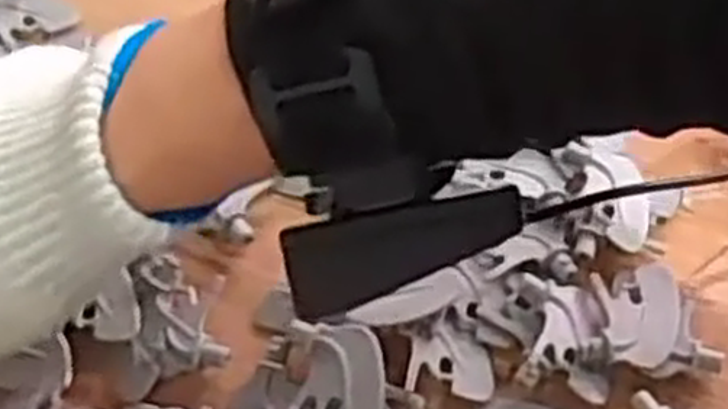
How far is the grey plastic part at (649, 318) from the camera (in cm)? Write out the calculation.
Endpoints: (608, 354), (721, 354)
True size ~ 4.1 cm
Size in pixels = 721 - 608 = 113 px
Focal length ~ 1120 px
Depth = focal length * true size / size in pixels = 1120 * 4.1 / 113 = 40.6 cm
